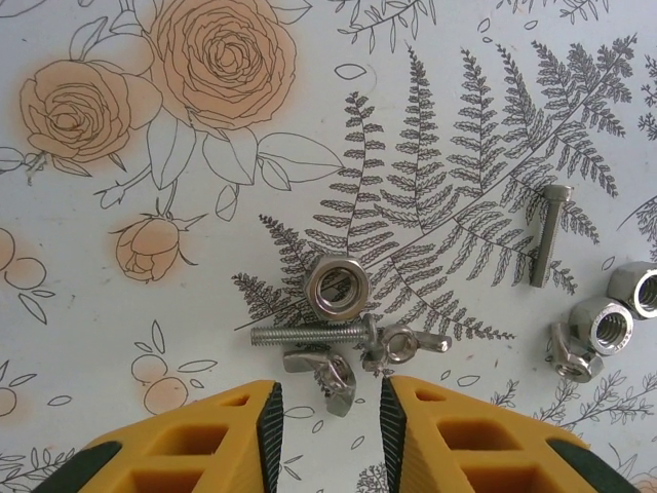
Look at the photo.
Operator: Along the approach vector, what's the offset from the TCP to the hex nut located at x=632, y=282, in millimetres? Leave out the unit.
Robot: 54
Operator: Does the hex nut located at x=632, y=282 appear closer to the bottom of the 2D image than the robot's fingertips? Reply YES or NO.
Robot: NO
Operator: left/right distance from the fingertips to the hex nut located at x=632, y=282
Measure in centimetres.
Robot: right 10.6
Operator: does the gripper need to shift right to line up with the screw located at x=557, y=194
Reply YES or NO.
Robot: YES
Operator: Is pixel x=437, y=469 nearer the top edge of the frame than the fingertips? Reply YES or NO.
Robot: NO
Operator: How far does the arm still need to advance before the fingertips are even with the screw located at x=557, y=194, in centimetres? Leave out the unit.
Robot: 5.8
